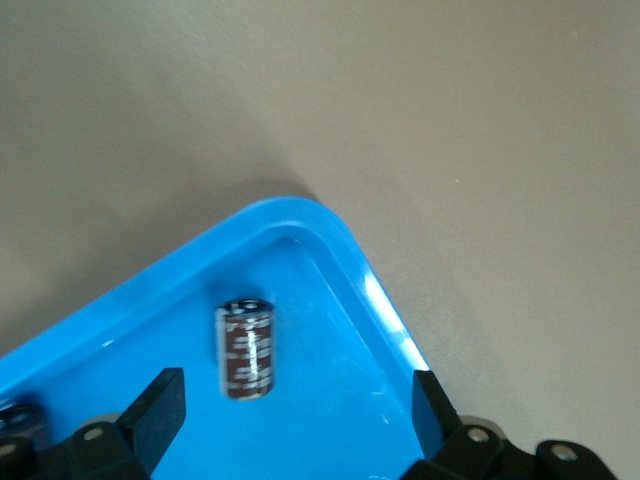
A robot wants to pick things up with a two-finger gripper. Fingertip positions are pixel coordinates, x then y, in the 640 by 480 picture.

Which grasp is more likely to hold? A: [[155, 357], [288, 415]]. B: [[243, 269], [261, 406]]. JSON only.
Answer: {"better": "B", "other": "slips"}

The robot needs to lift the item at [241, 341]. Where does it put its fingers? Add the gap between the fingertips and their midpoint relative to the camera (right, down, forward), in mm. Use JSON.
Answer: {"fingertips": [[201, 343], [292, 339]], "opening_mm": 50, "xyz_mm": [-42, 54, 215]}

